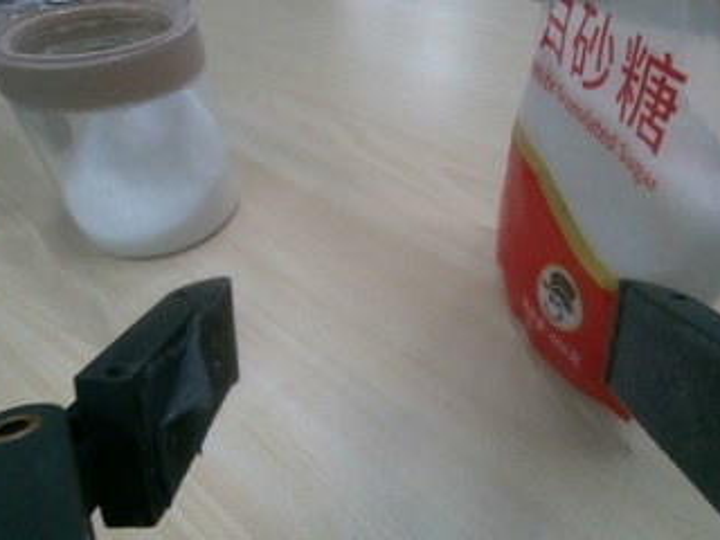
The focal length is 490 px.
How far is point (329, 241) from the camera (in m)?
0.241
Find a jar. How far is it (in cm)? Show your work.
Position in the image: (124, 124)
Endpoints: (27, 136), (209, 94)
Apparent size = √((209 − 27)² + (136 − 94)²) = 187 px
Actual size ≈ 7.3 cm
Depth = focal length × actual size ÷ apparent size = 490 × 7.3 ÷ 187 = 19.1 cm
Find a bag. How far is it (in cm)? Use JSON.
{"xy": [653, 158], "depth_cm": 12.0}
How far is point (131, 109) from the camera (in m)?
0.184
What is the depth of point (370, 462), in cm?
16.3
